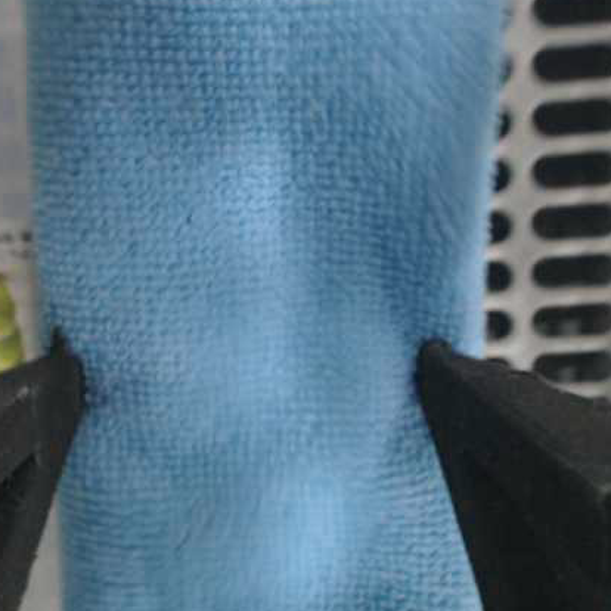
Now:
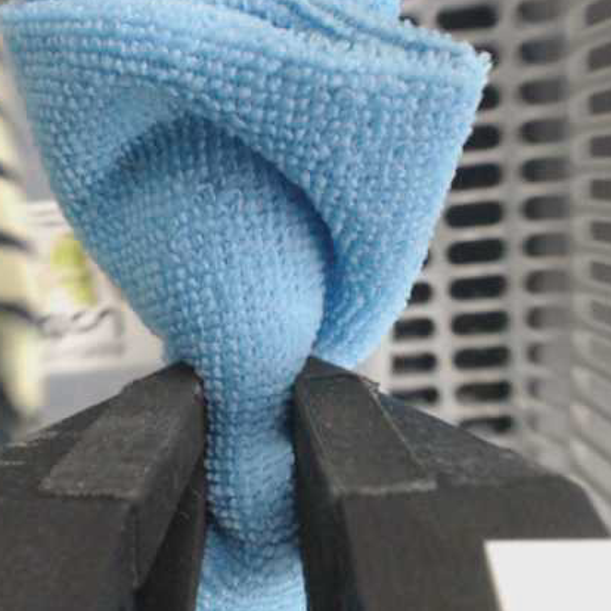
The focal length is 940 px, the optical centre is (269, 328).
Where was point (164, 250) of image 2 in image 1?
moved
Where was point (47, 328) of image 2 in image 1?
out of view
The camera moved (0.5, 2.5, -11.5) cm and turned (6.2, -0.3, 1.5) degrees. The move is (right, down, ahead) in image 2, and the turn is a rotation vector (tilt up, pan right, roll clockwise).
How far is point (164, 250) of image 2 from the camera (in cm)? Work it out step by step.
Same point in image 1: it moved, so can't triangulate
Depth by eye ≈ 13.3 cm
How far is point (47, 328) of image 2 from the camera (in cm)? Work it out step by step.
Same point in image 1: out of view, so can't triangulate
Depth by eye ≈ 28.0 cm
